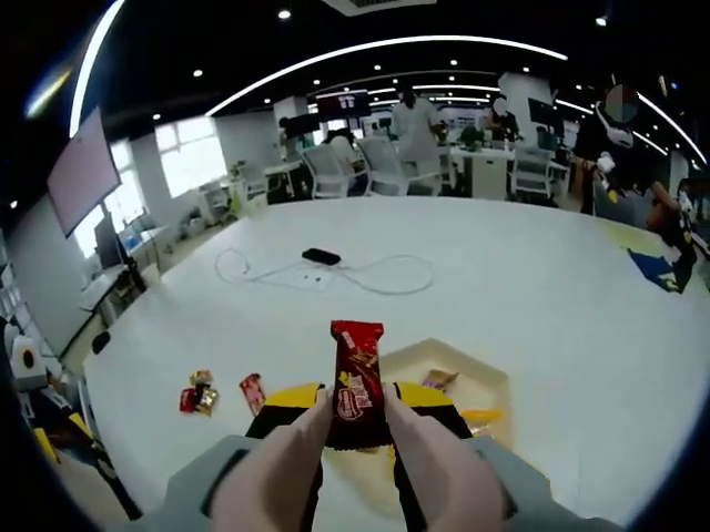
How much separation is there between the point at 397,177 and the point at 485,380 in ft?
5.23

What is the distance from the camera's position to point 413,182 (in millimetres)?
1555

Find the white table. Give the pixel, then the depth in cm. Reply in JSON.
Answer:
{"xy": [533, 288], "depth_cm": 36.0}

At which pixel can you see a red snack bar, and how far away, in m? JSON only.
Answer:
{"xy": [357, 382], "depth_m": 0.106}

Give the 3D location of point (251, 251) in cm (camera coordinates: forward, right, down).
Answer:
(69.4, -34.3, -7.6)

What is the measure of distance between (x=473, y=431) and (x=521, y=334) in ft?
0.60

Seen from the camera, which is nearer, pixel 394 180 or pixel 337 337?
pixel 337 337

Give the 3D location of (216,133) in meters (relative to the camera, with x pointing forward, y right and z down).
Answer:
(4.075, -3.365, -3.357)

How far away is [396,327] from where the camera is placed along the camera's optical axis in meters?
0.35

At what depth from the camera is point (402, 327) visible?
35.2 cm

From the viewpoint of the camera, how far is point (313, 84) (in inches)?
173.80

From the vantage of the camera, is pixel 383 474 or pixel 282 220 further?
pixel 282 220

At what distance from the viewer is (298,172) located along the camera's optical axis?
3668 mm

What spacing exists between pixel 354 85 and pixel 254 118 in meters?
2.79

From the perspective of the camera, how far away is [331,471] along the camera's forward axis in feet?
0.61

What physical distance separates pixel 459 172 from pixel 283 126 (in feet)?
9.43

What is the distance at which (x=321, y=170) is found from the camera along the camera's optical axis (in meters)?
2.06

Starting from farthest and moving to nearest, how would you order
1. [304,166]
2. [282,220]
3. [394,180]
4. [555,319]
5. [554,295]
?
[304,166] > [394,180] > [282,220] > [554,295] > [555,319]

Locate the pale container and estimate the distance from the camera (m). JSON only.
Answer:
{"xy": [489, 388], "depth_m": 0.222}

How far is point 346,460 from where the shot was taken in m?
0.20
